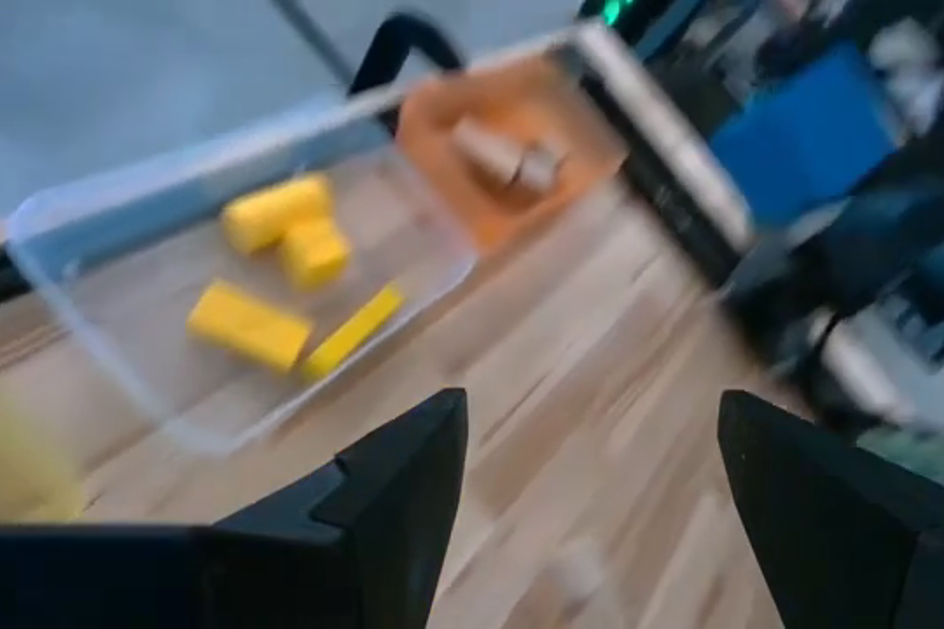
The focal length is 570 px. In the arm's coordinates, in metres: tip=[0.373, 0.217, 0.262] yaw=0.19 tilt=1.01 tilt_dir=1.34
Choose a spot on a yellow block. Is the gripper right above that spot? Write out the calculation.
Yellow block: at (231, 317)
Where the gripper would land: (302, 569)
Offset right in the picture ≈ -0.071 m
Offset up in the picture ≈ 0.127 m
Picture right, in the arm's axes = (cos(yaw), sin(yaw)) = (cos(0.19), sin(0.19)) = (0.982, 0.189)
Picture up, in the arm's axes = (-sin(yaw), cos(yaw)) = (-0.189, 0.982)
Move = offset right · picture right + offset up · picture up = -0.071 · (0.982, 0.189) + 0.127 · (-0.189, 0.982) = (-0.094, 0.111) m
Goal = tip + move = (0.373, 0.217) + (-0.094, 0.111) = (0.279, 0.328) m
Distance to move = √((-0.094)² + 0.111²) = 0.145 m
Lined up (within 0.02 m)? 0.145 ≥ 0.02, so no
